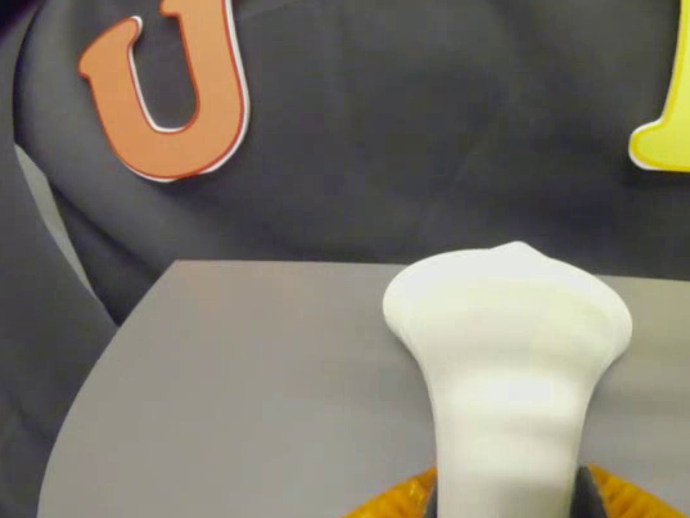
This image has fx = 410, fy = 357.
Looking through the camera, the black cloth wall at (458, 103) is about 318 millimeters away.
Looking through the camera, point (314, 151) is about 395 millimeters away.
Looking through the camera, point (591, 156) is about 297 millimeters away.
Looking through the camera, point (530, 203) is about 351 millimeters away.
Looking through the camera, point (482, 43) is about 276 millimeters away.
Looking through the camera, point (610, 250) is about 342 millimeters away.
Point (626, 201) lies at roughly 307 millimeters from the camera.
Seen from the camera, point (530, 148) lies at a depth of 318 millimeters.
